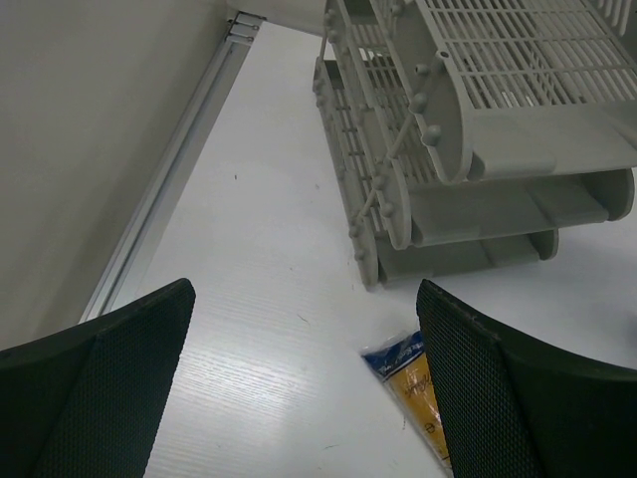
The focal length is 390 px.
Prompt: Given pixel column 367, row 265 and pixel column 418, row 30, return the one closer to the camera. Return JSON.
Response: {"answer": "pixel column 418, row 30"}

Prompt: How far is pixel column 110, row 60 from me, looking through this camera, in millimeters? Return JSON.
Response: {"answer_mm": 372}

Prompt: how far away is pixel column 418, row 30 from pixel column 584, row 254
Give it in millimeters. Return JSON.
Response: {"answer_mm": 401}

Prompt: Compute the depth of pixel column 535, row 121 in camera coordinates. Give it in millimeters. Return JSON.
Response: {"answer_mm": 291}

